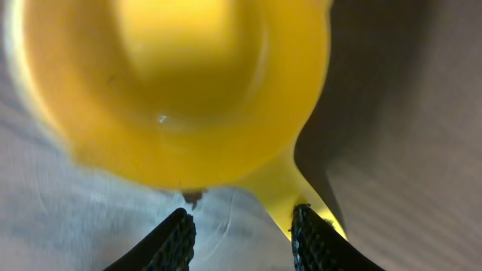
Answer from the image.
For the fingertips to be even with the yellow scoop at pixel <171, 85>, the arm must advance 12 millimeters.
Before approaching the yellow scoop at pixel <171, 85>, the arm must first move 24 millimeters left and 51 millimeters up.
